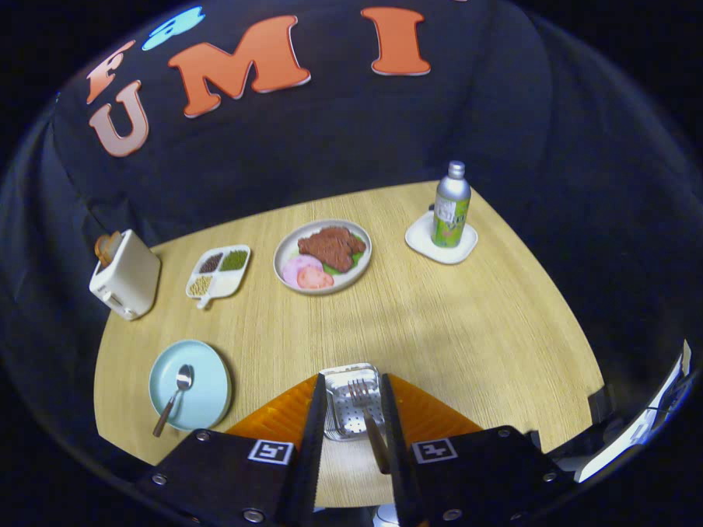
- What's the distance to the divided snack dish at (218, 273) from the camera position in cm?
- About 55.5 cm.
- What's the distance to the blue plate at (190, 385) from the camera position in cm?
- About 34.8 cm.
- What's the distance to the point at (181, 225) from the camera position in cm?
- About 81.1 cm.
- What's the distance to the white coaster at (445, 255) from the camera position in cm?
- About 48.1 cm.
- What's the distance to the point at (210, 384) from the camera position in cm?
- About 35.0 cm.
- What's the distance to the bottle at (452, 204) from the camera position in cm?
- About 40.1 cm.
